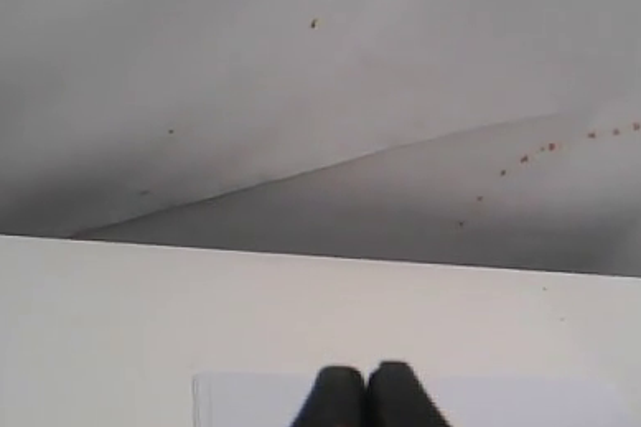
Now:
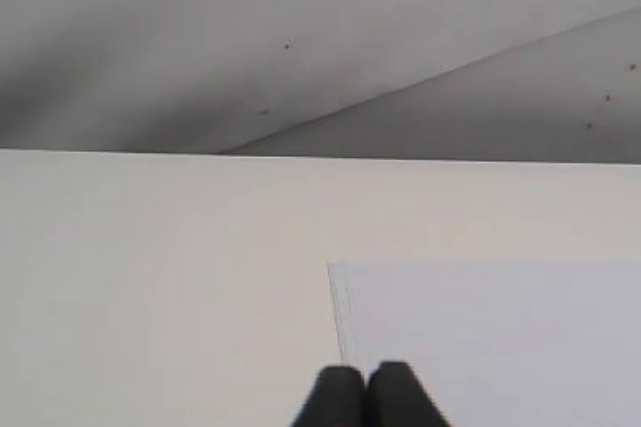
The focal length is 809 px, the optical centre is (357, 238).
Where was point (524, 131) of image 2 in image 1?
[401, 224]
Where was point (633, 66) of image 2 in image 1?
[503, 172]
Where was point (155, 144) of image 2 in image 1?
[24, 217]
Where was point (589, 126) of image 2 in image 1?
[461, 223]
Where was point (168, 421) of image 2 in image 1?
out of view
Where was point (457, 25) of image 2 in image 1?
[340, 123]
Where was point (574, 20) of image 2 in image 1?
[451, 127]
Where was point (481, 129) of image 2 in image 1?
[360, 220]
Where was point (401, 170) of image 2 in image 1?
[276, 267]
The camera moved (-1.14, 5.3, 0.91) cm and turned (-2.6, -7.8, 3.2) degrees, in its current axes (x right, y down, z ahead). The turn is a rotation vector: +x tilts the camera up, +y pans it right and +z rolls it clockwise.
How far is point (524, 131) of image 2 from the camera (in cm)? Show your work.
In image 1: (401, 224)
Lens distortion: small
Without the rotation = (401, 224) rotated by (2.6, 7.8, -3.2) degrees = (511, 181)
Disparity in y = 181 - 131 = 50 px
Pixels from centre = 181 - 238 = -57 px
Depth = (focal length · move down - pixels from centre · move ahead) / disparity = (809 · 5.3 - (-57) · 0.91) / 50 = (4287.7 - (-51.87)) / 50 = 4339.57 / 50 = 86.8 cm
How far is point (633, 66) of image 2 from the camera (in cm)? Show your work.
In image 1: (503, 172)
Lens distortion: small
Without the rotation = (503, 172) rotated by (2.6, 7.8, -3.2) degrees = (616, 120)
Disparity in y = 120 - 66 = 54 px
Pixels from centre = 120 - 238 = -118 px
Depth = (focal length · move down - pixels from centre · move ahead) / disparity = (809 · 5.3 - (-118) · 0.91) / 54 = (4287.7 - (-107.38)) / 54 = 4395.08 / 54 = 81.4 cm
